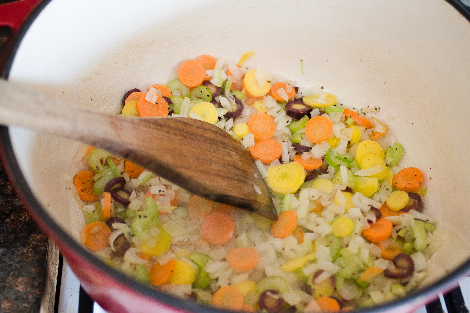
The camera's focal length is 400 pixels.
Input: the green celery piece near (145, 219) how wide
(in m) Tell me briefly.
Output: 0.013 m
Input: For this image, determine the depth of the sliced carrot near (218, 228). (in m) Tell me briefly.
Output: About 0.255 m.
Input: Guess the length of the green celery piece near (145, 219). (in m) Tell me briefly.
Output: It comes to about 0.025 m.
